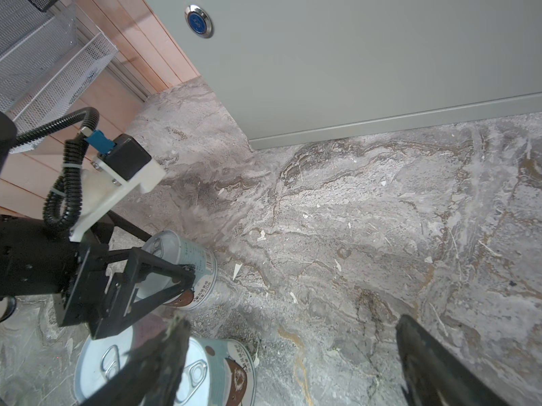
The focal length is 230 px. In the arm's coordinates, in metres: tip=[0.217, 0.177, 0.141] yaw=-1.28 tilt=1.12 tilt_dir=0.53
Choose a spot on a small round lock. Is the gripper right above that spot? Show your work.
Small round lock: pixel (199, 20)
Spot straight below the gripper: (355, 345)
Offset right in the image ≈ -0.069 m
Offset up in the image ≈ 0.242 m
Image right, in the arm's axes = (cos(yaw), sin(yaw)) = (cos(-1.28), sin(-1.28)) = (0.287, -0.958)
Image up, in the arm's axes = (-sin(yaw), cos(yaw)) = (0.958, 0.287)
Move = offset right · image right + offset up · image up = -0.069 · (0.287, -0.958) + 0.242 · (0.958, 0.287) = (0.212, 0.136) m
Goal = tip + move = (0.217, 0.177) + (0.212, 0.136) = (0.429, 0.313) m
Length of the move = √(0.212² + 0.136²) = 0.252 m
Lined up (within 0.02 m)? 0.252 ≥ 0.02, so no
